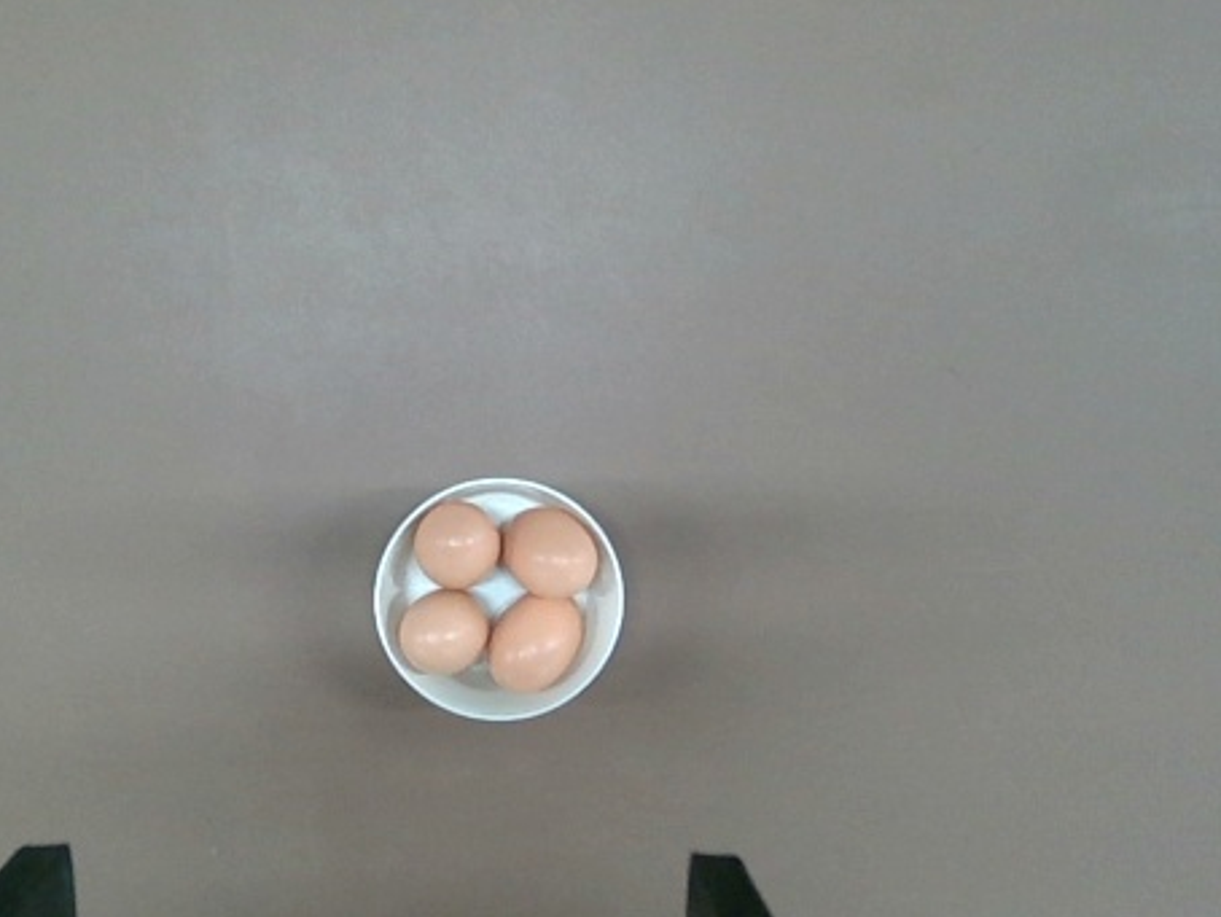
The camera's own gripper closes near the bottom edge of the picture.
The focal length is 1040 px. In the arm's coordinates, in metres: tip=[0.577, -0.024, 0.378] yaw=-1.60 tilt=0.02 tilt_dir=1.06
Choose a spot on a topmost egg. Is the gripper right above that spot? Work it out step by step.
Topmost egg: pixel (455, 544)
Going straight down, the gripper lands at: (440, 548)
Gap right in the image ≈ 0.007 m
Gap up in the image ≈ 0.001 m
Image right, in the arm's axes = (cos(yaw), sin(yaw)) = (cos(-1.60), sin(-1.60)) = (-0.029, -1.000)
Image up, in the arm's axes = (-sin(yaw), cos(yaw)) = (1.000, -0.029)
Move = gap right × image right + gap up × image up = 0.007 × (-0.029, -1.000) + 0.001 × (1.000, -0.029) = (0.001, -0.007) m
Target = tip + move = (0.577, -0.024) + (0.001, -0.007) = (0.578, -0.031) m
Distance to move = √(0.001² + (-0.007)²) = 0.007 m
Lined up (within 0.02 m)? 0.007 < 0.02, so yes
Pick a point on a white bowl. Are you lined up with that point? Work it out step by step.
White bowl: pixel (471, 695)
Going straight down, the gripper lands at: (440, 548)
Gap right in the image ≈ 0.014 m
Gap up in the image ≈ -0.078 m
Image right, in the arm's axes = (cos(yaw), sin(yaw)) = (cos(-1.60), sin(-1.60)) = (-0.029, -1.000)
Image up, in the arm's axes = (-sin(yaw), cos(yaw)) = (1.000, -0.029)
Move = gap right × image right + gap up × image up = 0.014 × (-0.029, -1.000) + (-0.078) × (1.000, -0.029) = (-0.078, -0.012) m
Target = tip + move = (0.577, -0.024) + (-0.078, -0.012) = (0.499, -0.036) m
Distance to move = √((-0.078)² + (-0.012)²) = 0.079 m
Lined up (within 0.02 m)? 0.079 ≥ 0.02, so no
